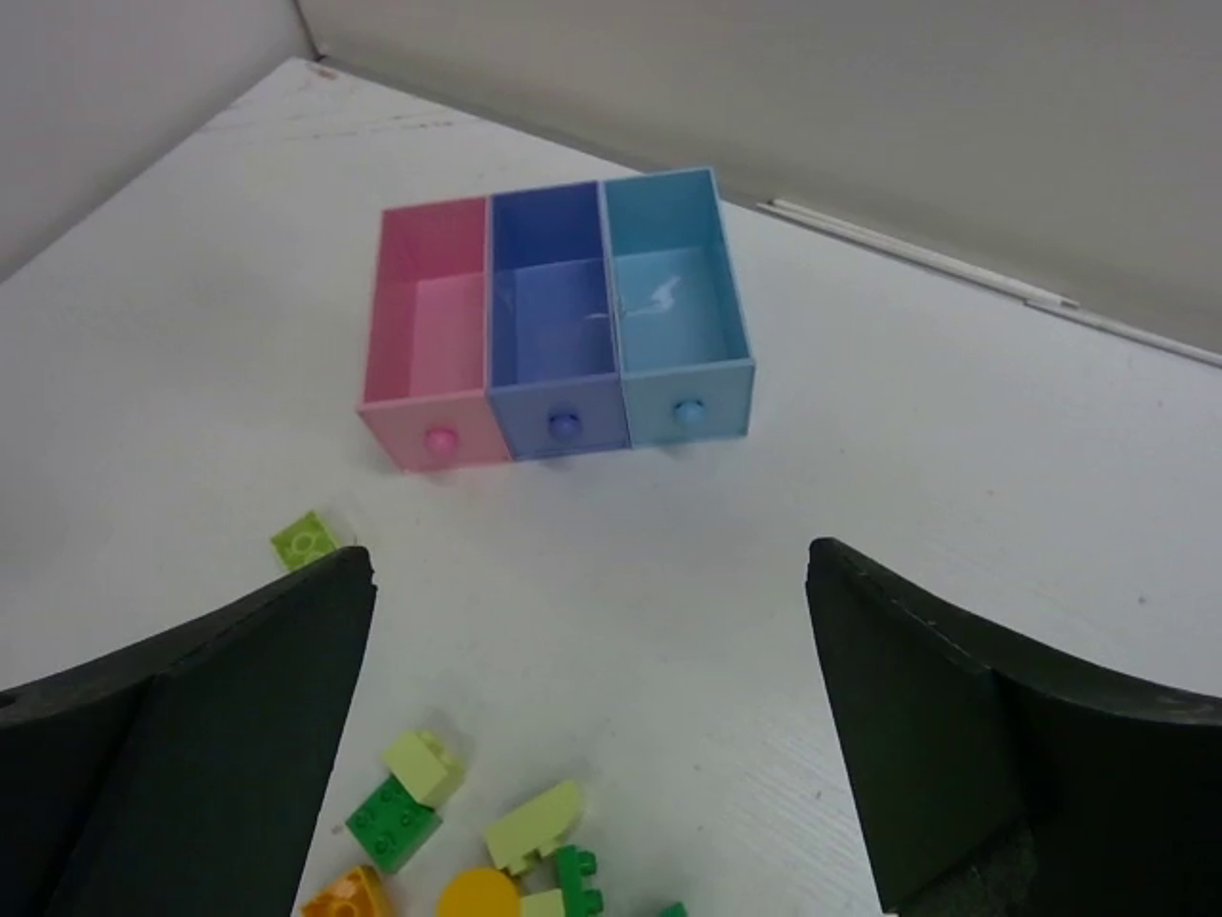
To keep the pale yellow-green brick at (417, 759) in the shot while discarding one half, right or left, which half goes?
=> right
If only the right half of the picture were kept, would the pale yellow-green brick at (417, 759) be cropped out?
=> yes
